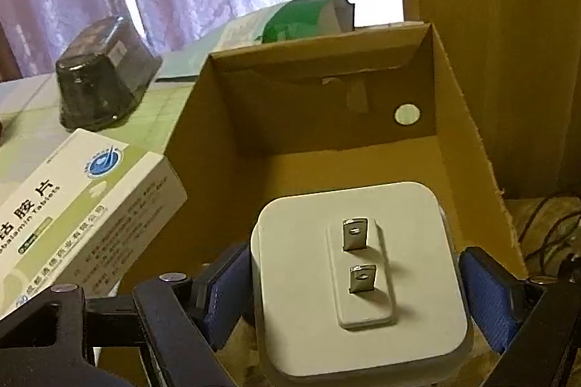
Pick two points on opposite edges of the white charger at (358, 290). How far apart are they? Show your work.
Physical span ~ 5.1 cm
Endpoints: (255, 303), (459, 278)
Span in pixels = sqrt((459 - 255)**2 + (303 - 278)**2) = 206 px
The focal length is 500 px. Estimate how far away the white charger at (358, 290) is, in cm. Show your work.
Depth = focal length * physical span / span in pixels = 500 * 5.1 / 206 = 12.4 cm
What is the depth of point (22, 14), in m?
1.478
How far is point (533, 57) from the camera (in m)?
0.787
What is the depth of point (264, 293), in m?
0.117
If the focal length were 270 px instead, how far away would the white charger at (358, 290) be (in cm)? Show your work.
Depth = focal length * physical span / span in pixels = 270 * 5.1 / 206 = 6.7 cm
